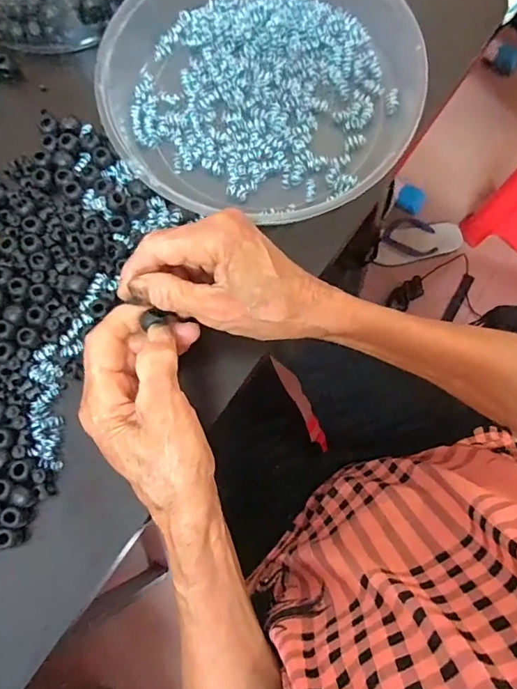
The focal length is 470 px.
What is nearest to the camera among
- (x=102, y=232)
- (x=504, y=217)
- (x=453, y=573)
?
(x=453, y=573)

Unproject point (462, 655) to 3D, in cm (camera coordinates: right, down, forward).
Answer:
(9.3, 14.2, 20.1)

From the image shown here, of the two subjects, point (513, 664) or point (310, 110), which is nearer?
point (513, 664)

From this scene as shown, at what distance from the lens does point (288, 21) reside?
15.33 inches

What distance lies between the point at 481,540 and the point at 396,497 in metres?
0.093

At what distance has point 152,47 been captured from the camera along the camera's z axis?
396mm

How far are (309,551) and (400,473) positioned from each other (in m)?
0.099

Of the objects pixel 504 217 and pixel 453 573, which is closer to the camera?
pixel 453 573

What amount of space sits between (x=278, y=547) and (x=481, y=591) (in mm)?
214

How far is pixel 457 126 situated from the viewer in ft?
3.725

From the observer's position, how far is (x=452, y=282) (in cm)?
109.1

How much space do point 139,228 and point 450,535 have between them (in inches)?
12.04

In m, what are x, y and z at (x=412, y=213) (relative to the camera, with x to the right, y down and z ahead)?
(0.389, -0.324, 1.154)

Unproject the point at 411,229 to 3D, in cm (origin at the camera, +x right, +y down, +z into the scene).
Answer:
(37.1, -27.3, 111.0)

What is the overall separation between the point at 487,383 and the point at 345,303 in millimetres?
113

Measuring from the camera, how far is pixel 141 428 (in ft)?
0.860

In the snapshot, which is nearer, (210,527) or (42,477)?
(210,527)

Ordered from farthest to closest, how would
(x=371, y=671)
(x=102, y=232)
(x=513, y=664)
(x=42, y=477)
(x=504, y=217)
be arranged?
(x=504, y=217) → (x=102, y=232) → (x=42, y=477) → (x=371, y=671) → (x=513, y=664)

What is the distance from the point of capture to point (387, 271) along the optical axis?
43.91 inches

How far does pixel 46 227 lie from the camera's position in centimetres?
36.6

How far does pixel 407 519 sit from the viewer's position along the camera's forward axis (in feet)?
1.097

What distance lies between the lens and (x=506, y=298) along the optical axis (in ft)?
3.546

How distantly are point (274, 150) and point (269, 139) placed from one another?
0.033ft
